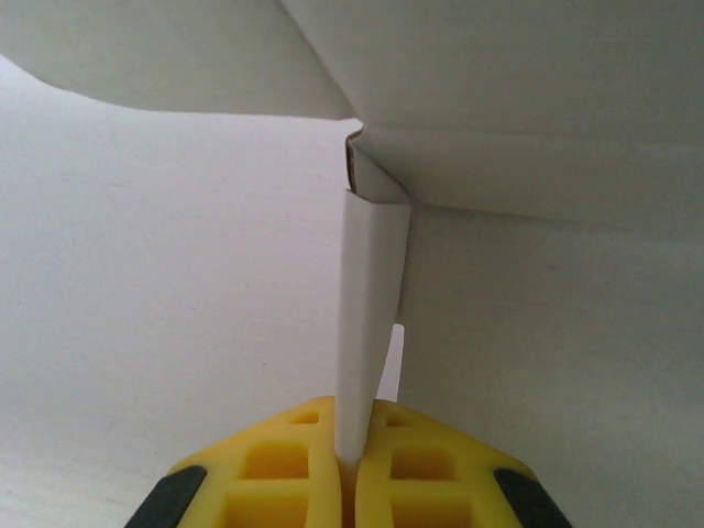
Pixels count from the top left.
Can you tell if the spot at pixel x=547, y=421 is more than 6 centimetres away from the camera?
Yes.

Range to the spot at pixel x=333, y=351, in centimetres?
12.1 centimetres.

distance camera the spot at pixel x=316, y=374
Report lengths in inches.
4.8 inches.

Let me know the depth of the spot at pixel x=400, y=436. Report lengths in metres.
0.073 metres.

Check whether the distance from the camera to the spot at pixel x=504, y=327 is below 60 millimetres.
No.

